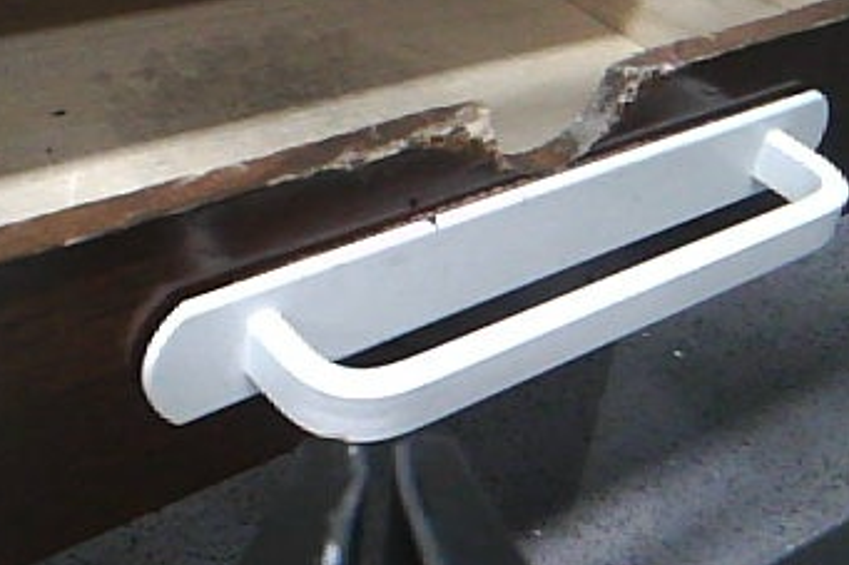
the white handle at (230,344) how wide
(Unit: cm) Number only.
4
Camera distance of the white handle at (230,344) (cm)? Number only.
23
